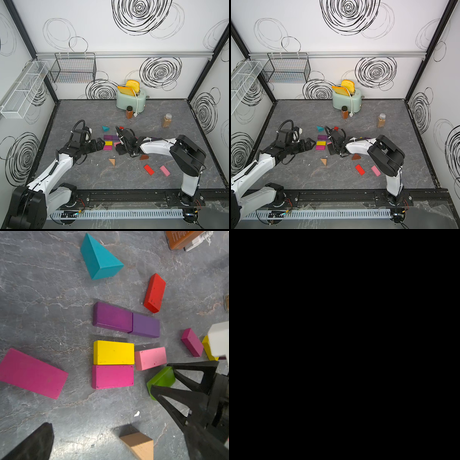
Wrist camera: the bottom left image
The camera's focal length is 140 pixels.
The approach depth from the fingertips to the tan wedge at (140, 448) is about 47 mm.
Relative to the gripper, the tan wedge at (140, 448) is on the right.
